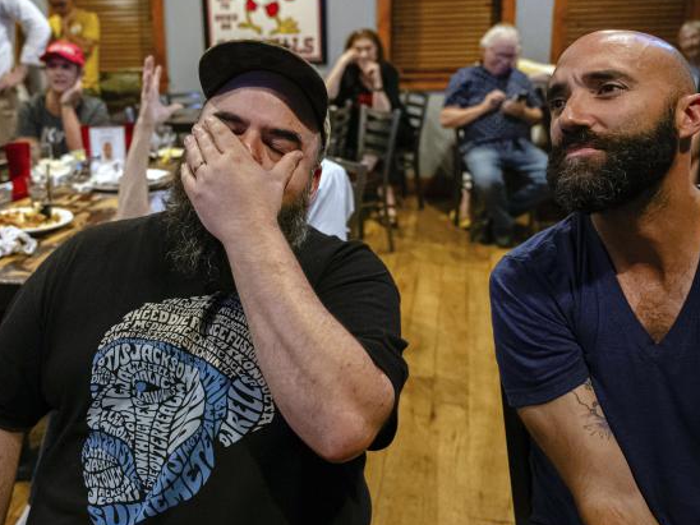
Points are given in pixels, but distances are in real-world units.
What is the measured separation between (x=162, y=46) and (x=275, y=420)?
5.68 m

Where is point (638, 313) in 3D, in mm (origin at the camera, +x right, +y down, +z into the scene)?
(436, 78, 1251)

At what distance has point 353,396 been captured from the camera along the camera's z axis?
0.97 m

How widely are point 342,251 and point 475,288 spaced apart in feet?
10.6

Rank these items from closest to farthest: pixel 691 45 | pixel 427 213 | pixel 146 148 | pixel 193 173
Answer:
pixel 193 173, pixel 146 148, pixel 691 45, pixel 427 213

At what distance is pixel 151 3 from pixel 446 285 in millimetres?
3572

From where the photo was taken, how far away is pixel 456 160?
580 cm

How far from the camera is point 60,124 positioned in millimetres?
3808

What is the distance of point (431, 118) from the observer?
6263 mm

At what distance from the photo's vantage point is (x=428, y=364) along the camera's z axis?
3375 millimetres

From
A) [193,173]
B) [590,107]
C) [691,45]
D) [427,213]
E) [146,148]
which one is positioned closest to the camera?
[193,173]

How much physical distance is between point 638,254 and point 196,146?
2.31ft

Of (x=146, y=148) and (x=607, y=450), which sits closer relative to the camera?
(x=607, y=450)

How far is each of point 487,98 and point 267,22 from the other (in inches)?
79.4

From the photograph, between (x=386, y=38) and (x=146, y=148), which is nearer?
(x=146, y=148)

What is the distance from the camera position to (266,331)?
97cm

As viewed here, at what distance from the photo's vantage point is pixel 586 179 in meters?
1.24

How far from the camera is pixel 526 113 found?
16.4ft

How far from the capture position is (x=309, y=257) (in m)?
1.19

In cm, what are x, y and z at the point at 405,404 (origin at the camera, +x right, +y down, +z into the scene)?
(20, 54, 301)

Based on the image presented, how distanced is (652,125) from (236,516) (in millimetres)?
849

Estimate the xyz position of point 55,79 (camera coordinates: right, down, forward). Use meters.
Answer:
(-1.41, -0.88, 3.59)

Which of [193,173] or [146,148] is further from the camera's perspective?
[146,148]
